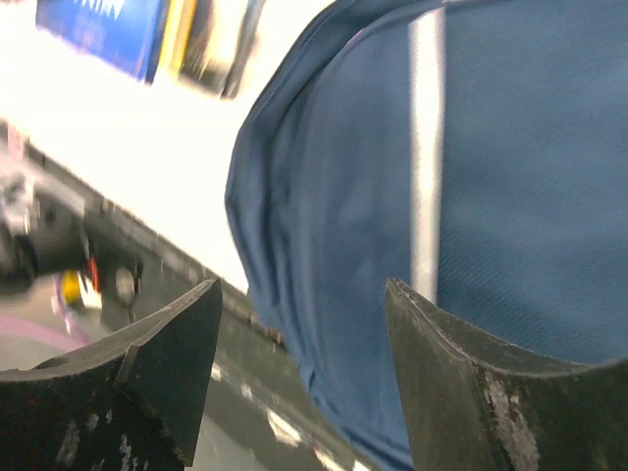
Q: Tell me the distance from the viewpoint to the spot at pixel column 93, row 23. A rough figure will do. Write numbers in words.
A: Twenty-nine centimetres.
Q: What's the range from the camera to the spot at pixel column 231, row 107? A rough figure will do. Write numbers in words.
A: Thirty-two centimetres.
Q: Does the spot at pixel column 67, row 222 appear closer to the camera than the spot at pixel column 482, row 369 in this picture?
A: No.
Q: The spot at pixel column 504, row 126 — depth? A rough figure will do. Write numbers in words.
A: Eighteen centimetres.
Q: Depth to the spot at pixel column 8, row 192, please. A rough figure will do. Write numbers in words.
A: Fifty centimetres.
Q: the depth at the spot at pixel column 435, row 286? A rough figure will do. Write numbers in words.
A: Nineteen centimetres.
